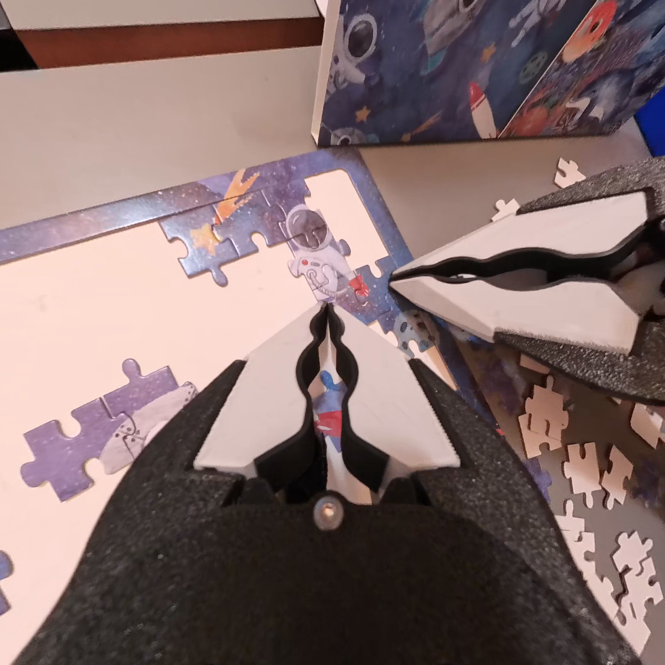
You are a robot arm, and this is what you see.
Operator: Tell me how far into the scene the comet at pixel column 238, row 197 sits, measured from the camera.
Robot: 15.2 centimetres
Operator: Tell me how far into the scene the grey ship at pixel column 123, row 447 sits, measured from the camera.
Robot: 12.0 centimetres
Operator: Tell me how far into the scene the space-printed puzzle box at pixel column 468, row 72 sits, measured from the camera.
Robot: 16.0 centimetres
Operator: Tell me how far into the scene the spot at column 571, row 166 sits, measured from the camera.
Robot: 23.9 centimetres
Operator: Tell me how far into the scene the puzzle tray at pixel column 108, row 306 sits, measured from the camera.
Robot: 12.7 centimetres
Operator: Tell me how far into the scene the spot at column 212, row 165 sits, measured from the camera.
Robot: 15.1 centimetres
